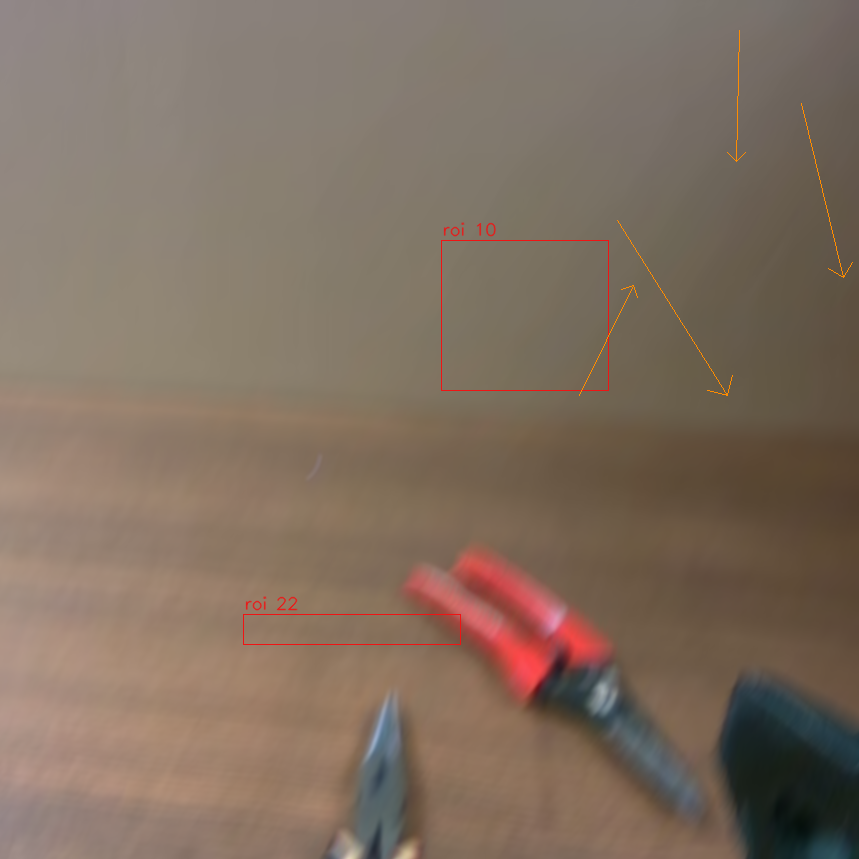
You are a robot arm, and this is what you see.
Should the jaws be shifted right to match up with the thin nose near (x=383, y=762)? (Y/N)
Y
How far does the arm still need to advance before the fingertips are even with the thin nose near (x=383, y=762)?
Along where the gripper points, the separation between its tips and the thin nose near (x=383, y=762) is 14.9 centimetres.
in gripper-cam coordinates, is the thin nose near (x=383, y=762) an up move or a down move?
For the fingers to point right at the thin nose near (x=383, y=762), the wrist-cam view says move down.
